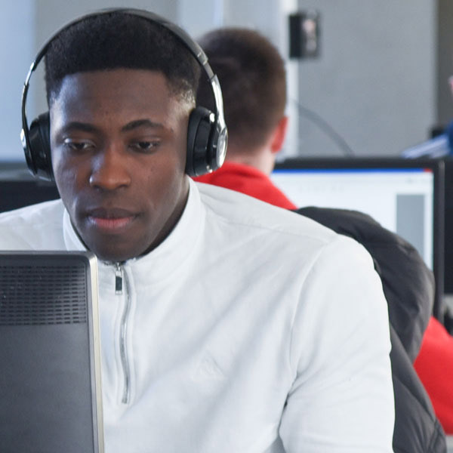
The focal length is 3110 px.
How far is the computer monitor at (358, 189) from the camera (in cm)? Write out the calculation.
Endpoints: (269, 176), (442, 176)
True size ≈ 21.1 cm
Apparent size = 442 − 269 = 173 px
Distance = focal length × true size ÷ apparent size = 3110 × 21.1 ÷ 173 = 379.3 cm
